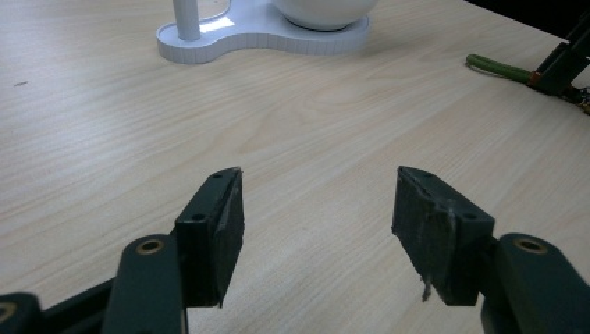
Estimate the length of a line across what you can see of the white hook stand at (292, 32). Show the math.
Real span ≈ 21.7 cm
Endpoints: (157, 32), (368, 32)
Span in the image = 368 - 157 = 211 px
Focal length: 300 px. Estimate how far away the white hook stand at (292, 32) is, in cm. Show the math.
Depth = focal length × real span / span in the image = 300 × 21.7 / 211 = 30.9 cm
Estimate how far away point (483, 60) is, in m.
0.33
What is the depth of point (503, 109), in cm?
28.5
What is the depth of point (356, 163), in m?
0.21
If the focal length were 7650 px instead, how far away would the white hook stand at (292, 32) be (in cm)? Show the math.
Depth = focal length × real span / span in the image = 7650 × 21.7 / 211 = 786.8 cm
